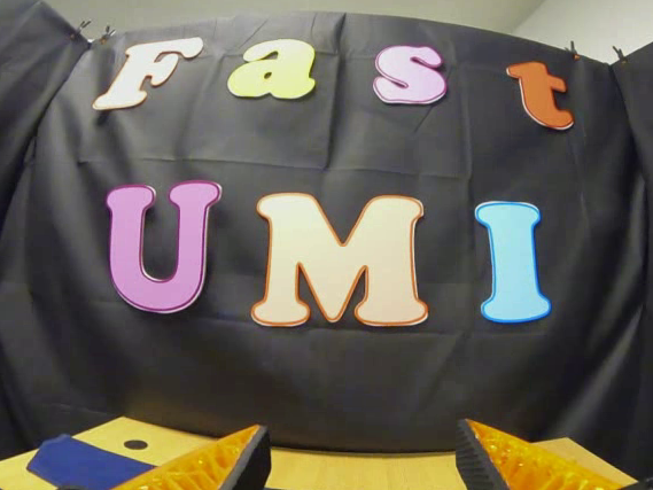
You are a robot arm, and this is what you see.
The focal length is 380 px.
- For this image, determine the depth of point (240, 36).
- About 73.2 cm
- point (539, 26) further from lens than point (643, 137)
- Yep
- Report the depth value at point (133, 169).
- About 65.3 cm
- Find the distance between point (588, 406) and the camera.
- About 65.8 cm
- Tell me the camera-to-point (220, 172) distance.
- About 66.8 cm
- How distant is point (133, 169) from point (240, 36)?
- About 43.5 cm
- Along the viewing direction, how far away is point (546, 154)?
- About 71.7 cm
